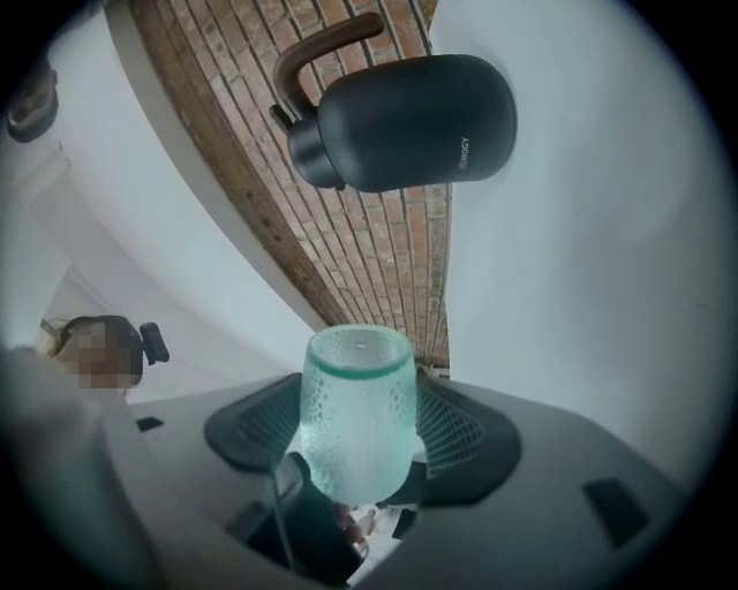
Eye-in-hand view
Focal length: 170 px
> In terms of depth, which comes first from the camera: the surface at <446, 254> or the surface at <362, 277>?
surface at <446, 254>
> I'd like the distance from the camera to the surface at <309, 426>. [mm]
81
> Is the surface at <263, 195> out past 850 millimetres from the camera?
nope
